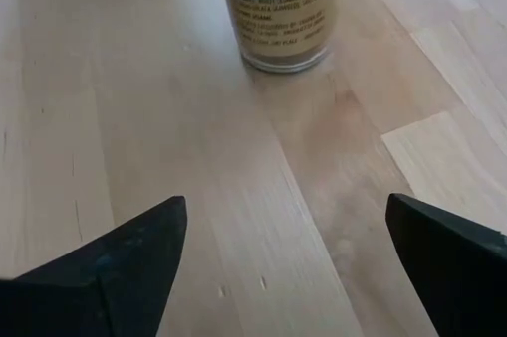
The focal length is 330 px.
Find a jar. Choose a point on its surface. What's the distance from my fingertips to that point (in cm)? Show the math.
Where the fingertips would meet: at (286, 214), depth ≈ 10.9 cm
Jar: at (279, 24), depth ≈ 15.8 cm
Ahead = object depth − fingertip depth = 15.8 − 10.9 = 4.9 cm
Right of the fingertips ≈ 0.1 cm
Down from the fingertips ≈ -8.4 cm
Distance = √(ahead² + right² + down²) = √(4.9² + 0.1² + (-8.4)²) = 9.7 cm
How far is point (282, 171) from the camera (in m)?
0.164
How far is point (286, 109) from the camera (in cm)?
18.0
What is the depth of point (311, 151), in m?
0.167
